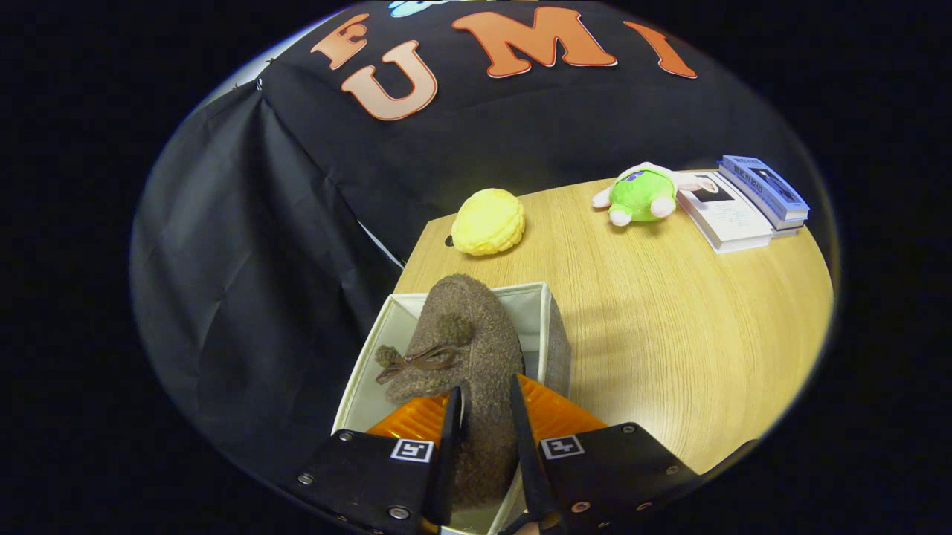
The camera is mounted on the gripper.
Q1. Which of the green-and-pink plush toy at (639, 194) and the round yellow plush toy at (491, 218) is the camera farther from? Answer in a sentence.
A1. The round yellow plush toy is the more distant one.

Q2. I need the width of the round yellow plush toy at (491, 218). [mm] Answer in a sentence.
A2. It's about 143 mm across.

